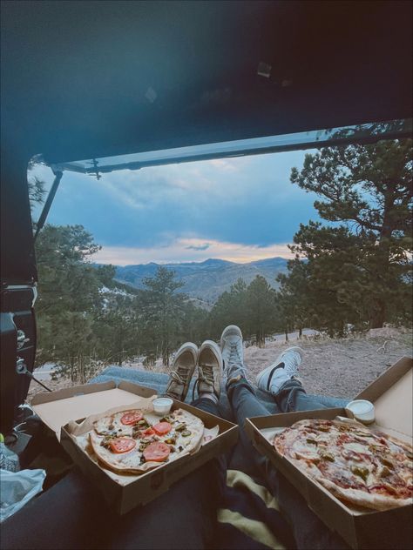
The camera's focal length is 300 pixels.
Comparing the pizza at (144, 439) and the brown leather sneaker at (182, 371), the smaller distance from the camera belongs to the pizza.
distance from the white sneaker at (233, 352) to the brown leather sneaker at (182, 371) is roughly eleven inches
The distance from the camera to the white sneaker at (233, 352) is forty-nine inches.
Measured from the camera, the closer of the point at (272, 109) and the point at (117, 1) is the point at (117, 1).
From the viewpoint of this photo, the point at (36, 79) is thirty-three inches away.
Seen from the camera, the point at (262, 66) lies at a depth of thirty-one inches.
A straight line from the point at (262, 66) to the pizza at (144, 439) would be thirty-seven inches long.
